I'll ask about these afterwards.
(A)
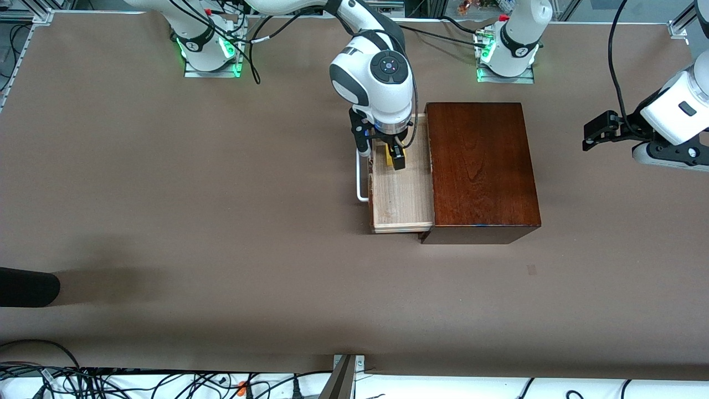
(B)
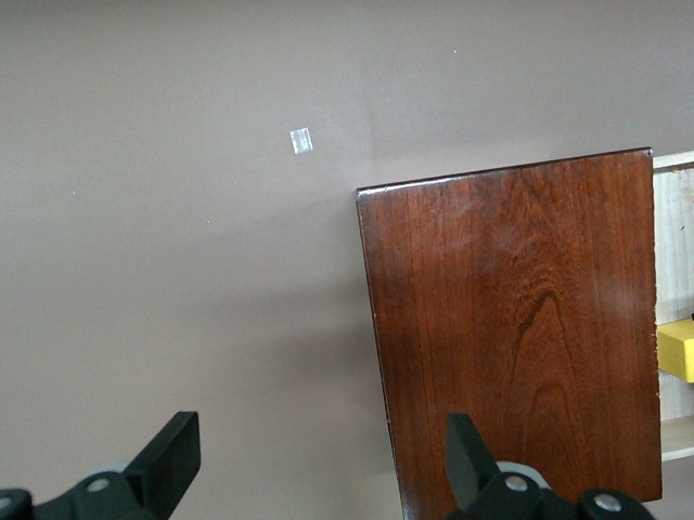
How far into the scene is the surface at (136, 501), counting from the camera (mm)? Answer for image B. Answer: 107 mm
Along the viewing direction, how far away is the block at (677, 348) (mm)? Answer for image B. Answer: 443 mm
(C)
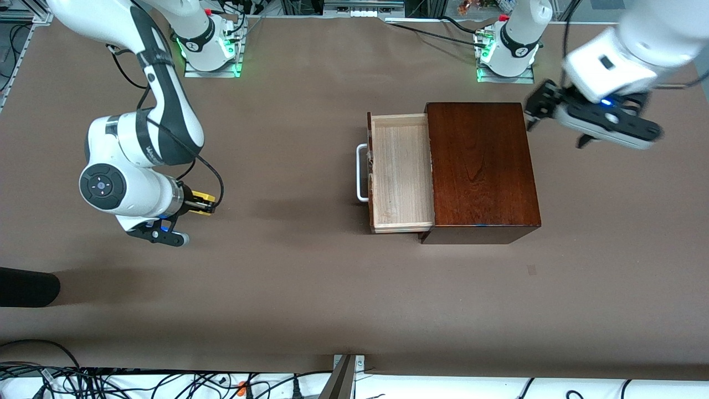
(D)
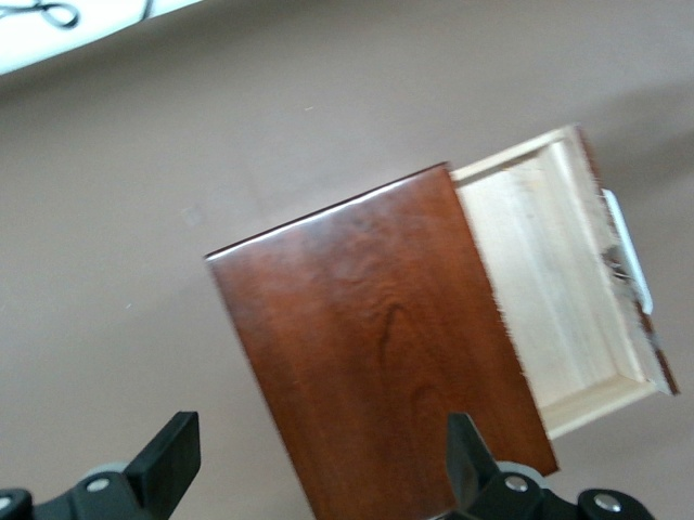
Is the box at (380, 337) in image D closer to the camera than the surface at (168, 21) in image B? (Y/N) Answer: Y
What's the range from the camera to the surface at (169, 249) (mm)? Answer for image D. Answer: 615 mm
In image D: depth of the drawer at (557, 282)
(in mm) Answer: 516 mm
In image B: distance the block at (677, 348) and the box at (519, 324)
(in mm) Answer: 208 mm
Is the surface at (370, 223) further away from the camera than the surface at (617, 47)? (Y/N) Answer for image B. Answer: N
